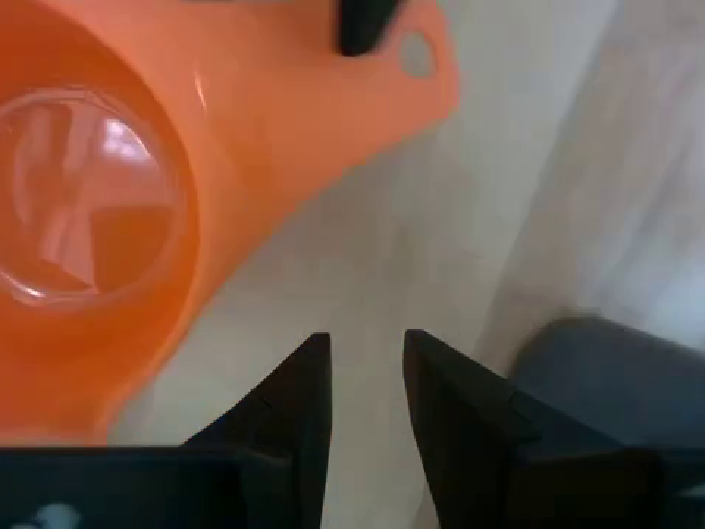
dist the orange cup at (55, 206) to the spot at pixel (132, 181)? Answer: roughly 1.1 inches
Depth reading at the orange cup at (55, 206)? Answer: roughly 6.0 inches
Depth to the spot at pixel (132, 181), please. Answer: roughly 6.1 inches
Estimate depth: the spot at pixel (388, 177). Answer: roughly 7.0 inches
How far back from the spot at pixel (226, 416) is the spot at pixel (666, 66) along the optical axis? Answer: roughly 5.3 inches
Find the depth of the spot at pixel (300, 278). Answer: roughly 7.0 inches
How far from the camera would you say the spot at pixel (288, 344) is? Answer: roughly 7.1 inches
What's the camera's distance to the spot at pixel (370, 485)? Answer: roughly 8.0 inches
